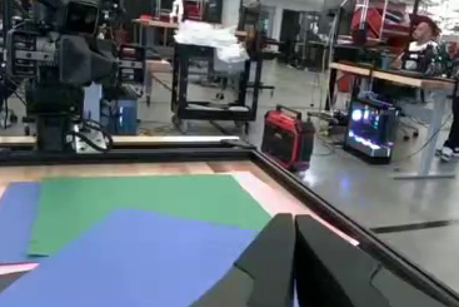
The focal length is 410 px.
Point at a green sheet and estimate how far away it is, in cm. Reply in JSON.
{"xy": [204, 197], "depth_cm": 62.2}
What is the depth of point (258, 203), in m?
0.62
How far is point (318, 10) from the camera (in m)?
4.98
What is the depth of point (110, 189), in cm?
61.6
